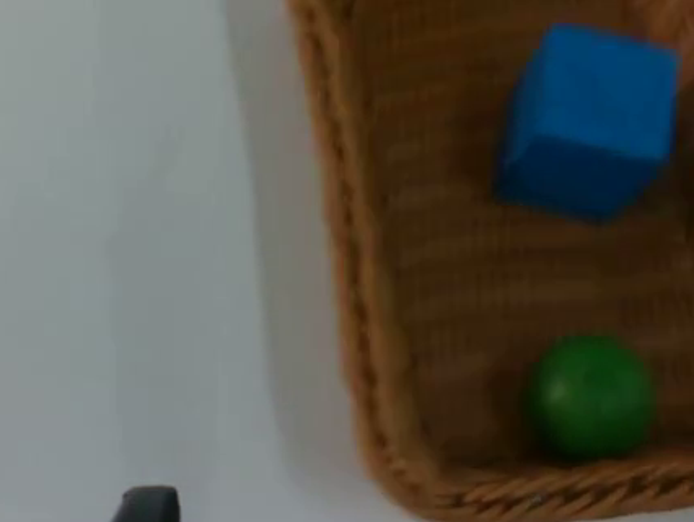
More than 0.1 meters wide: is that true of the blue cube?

no

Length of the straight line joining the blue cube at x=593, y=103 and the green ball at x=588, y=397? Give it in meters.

0.110

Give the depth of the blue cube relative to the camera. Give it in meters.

0.376

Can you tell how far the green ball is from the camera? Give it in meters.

0.350

